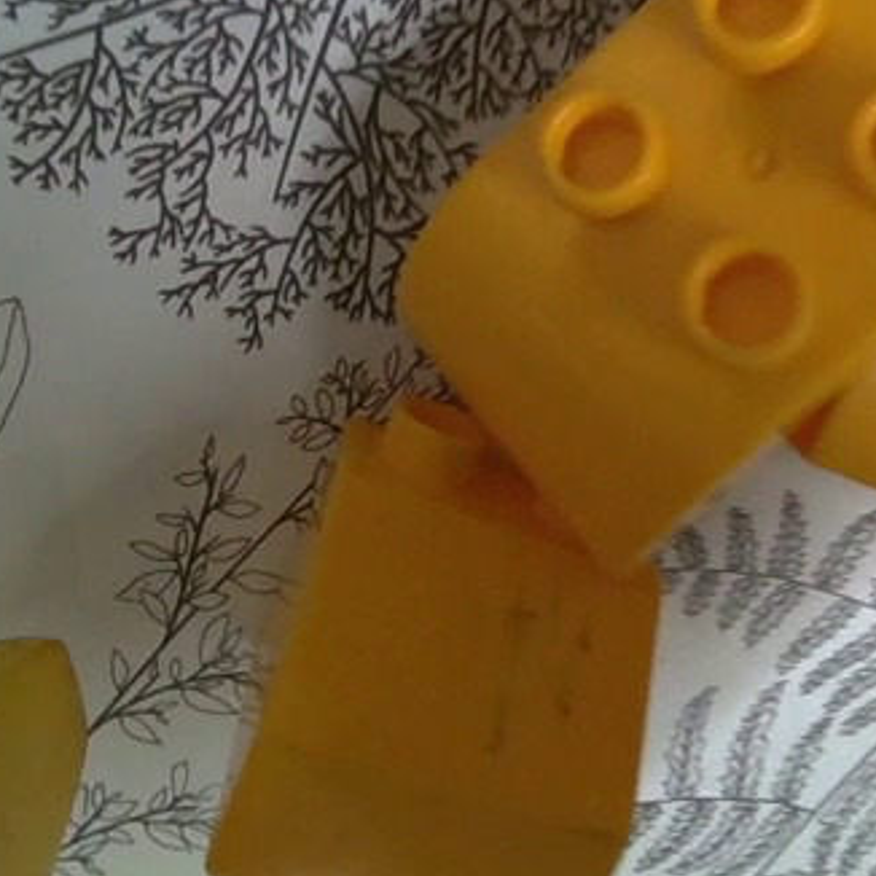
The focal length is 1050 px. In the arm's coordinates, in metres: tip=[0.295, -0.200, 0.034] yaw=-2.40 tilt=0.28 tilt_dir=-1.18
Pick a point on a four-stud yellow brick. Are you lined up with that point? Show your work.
Four-stud yellow brick: at (799, 245)
Going straight down, the gripper lands at: (529, 680)
Offset right in the picture ~ 0.019 m
Offset up in the picture ~ 0.040 m
Picture right, in the arm's axes = (cos(yaw), sin(yaw)) = (cos(-2.40), sin(-2.40)) = (-0.737, -0.675)
Picture up, in the arm's axes = (-sin(yaw), cos(yaw)) = (0.675, -0.737)
Move = offset right * picture right + offset up * picture up = 0.019 * (-0.737, -0.675) + 0.040 * (0.675, -0.737) = (0.013, -0.042) m
New position = tip + move = (0.295, -0.200) + (0.013, -0.042) = (0.308, -0.242) m
Distance to move = sqrt(0.013**2 + (-0.042)**2) = 0.044 m
Lined up (within 0.02 m)? 0.044 >= 0.02, so no
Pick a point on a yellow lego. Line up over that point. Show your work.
Yellow lego: at (447, 686)
Going straight down, the gripper lands at: (529, 680)
Offset right in the picture ~ -0.007 m
Offset up in the picture ~ 0.003 m
Picture right, in the arm's axes = (cos(yaw), sin(yaw)) = (cos(-2.40), sin(-2.40)) = (-0.737, -0.675)
Picture up, in the arm's axes = (-sin(yaw), cos(yaw)) = (0.675, -0.737)
Move = offset right * picture right + offset up * picture up = -0.007 * (-0.737, -0.675) + 0.003 * (0.675, -0.737) = (0.007, 0.003) m
New position = tip + move = (0.295, -0.200) + (0.007, 0.003) = (0.302, -0.197) m
Distance to move = sqrt(0.007**2 + 0.003**2) = 0.008 m
Lined up before the move (within 0.02 m)? 0.008 < 0.02, so yes
